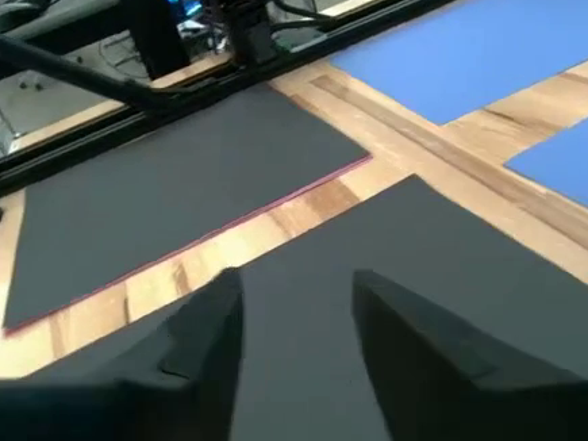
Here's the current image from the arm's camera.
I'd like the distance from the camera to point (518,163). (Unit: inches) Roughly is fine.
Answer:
around 12 inches
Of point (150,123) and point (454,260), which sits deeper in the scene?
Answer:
point (150,123)
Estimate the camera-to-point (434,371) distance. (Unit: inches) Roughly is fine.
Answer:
around 3 inches
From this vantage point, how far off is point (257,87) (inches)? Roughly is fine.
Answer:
around 21 inches
